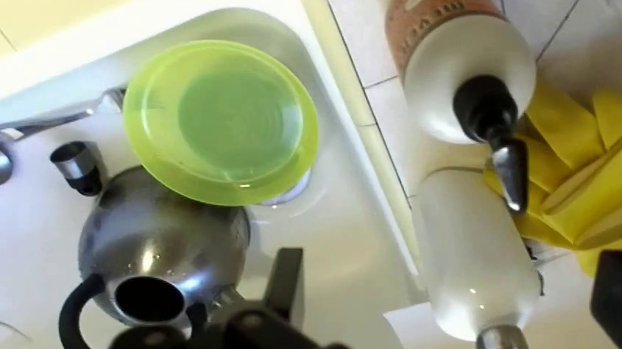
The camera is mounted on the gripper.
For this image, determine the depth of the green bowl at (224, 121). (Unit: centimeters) 54.2 centimeters
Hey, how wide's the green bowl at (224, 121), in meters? 0.183 meters
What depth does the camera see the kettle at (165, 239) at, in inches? 23.0 inches
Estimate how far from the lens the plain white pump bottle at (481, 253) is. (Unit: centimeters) 36.5 centimeters
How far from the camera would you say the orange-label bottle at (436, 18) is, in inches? 10.9 inches
